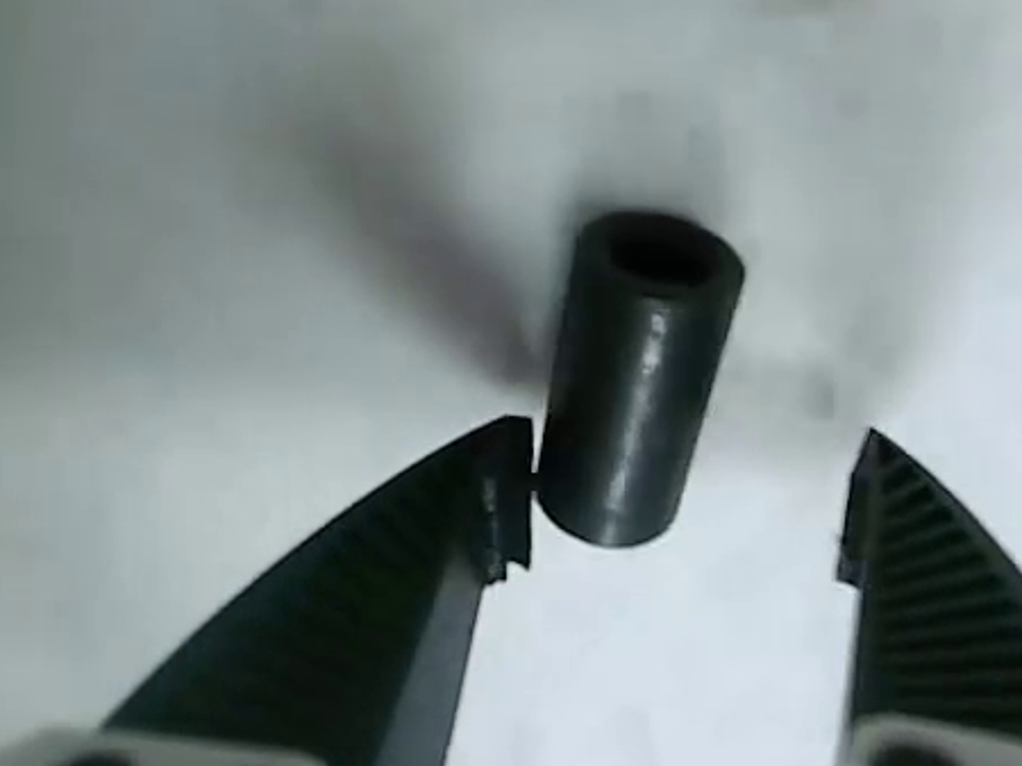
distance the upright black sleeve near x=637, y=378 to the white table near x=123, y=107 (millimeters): 73
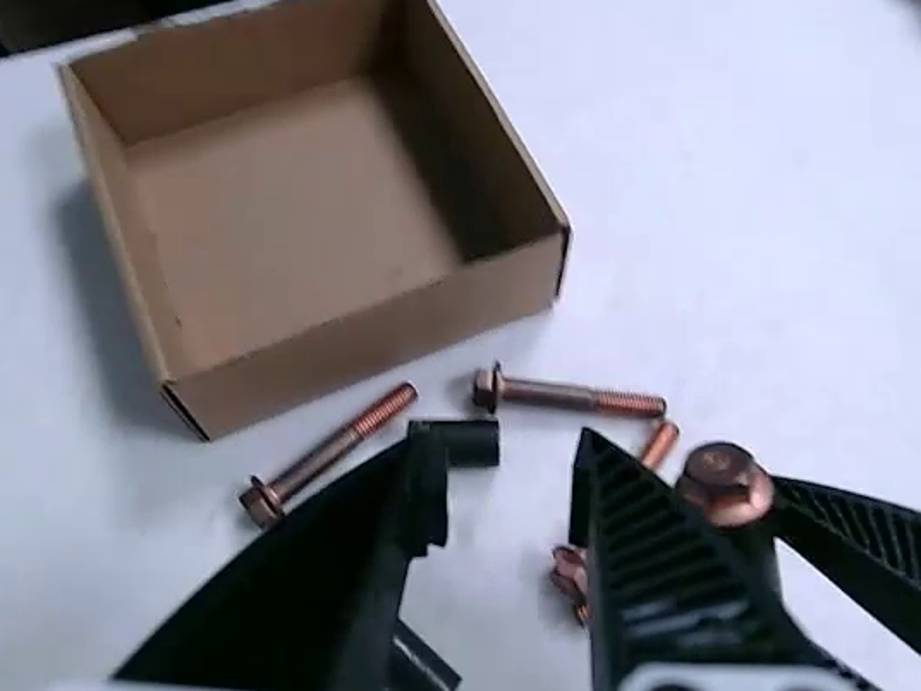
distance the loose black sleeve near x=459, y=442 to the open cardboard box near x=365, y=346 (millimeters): 54
